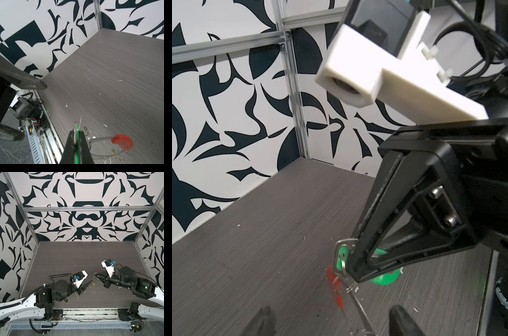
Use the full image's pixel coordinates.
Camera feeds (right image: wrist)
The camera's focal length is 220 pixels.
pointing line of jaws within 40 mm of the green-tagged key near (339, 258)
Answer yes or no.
Yes
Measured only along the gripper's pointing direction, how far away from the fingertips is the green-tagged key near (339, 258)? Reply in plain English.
To be level with the green-tagged key near (339, 258), the gripper must still advance 5.3 cm.
